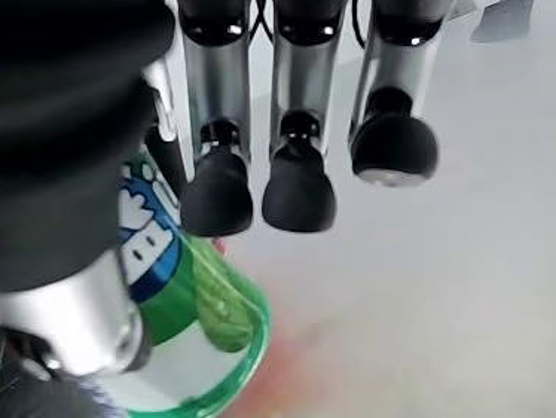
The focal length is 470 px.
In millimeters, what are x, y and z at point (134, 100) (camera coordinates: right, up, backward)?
(-20, 15, -65)

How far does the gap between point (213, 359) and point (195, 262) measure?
3.3 centimetres

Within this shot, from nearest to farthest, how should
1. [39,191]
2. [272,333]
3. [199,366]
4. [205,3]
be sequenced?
[39,191] → [205,3] → [199,366] → [272,333]

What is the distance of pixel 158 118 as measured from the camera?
6.42 inches

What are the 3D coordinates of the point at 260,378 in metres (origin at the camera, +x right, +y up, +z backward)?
(-0.008, -0.081, -0.221)

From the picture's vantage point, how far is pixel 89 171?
0.063 metres

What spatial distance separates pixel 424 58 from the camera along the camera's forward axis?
118 millimetres

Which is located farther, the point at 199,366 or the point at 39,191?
the point at 199,366

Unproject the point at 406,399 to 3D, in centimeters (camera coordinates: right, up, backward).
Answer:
(4.7, -6.9, -17.1)

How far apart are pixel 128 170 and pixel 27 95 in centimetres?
9.3

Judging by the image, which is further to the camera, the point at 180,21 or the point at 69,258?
the point at 180,21

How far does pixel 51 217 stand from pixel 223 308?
0.101 meters

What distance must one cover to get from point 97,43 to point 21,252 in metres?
0.033

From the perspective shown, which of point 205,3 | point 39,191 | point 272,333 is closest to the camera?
point 39,191

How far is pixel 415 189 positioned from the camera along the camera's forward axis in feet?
1.035

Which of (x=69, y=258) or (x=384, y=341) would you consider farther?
(x=384, y=341)

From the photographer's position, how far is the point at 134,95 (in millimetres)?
65

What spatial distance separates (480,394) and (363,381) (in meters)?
0.045

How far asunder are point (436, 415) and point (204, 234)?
0.102m

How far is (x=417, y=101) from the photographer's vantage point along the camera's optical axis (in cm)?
12.5

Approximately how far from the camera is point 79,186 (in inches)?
2.49

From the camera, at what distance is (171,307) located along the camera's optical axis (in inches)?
5.74

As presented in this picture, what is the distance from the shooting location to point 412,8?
0.098 metres
